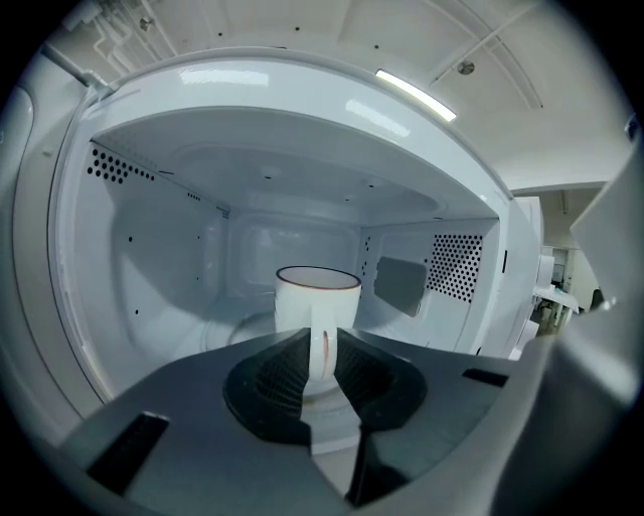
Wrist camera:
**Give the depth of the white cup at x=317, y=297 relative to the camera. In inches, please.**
4.1 inches.

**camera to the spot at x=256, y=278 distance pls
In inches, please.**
11.8 inches.

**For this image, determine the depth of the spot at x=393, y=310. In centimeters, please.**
21.6 centimeters.

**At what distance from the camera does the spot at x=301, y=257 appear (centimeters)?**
31.9 centimeters.

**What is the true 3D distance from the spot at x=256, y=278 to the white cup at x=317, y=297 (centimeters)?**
23.6 centimeters.

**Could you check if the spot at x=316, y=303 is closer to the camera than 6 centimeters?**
No.

